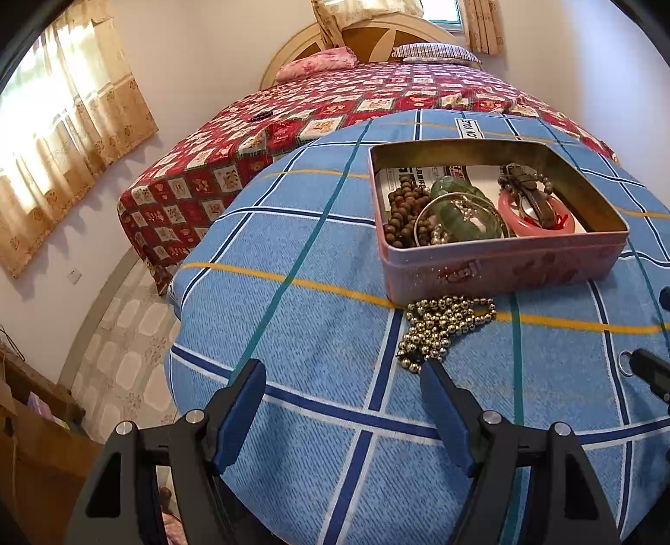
point <167, 399> camera depth	780 mm
point <231, 189> camera depth	627 mm
point <373, 377> camera depth	127 mm
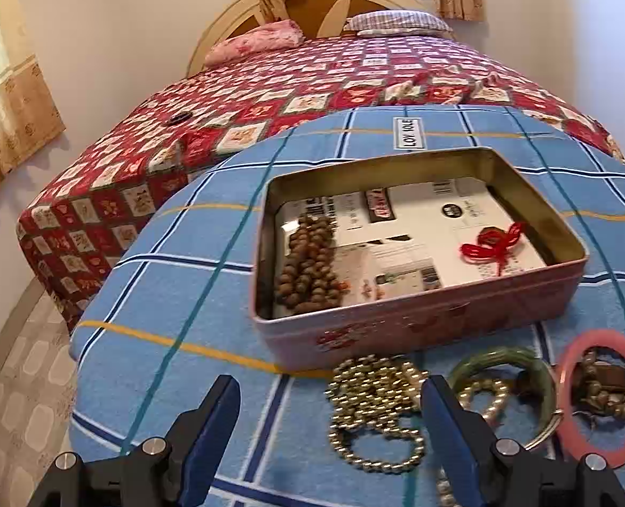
point <58, 169> camera depth	1573 mm
point <594, 236> camera depth	196 mm
point <395, 370> camera depth	161 mm
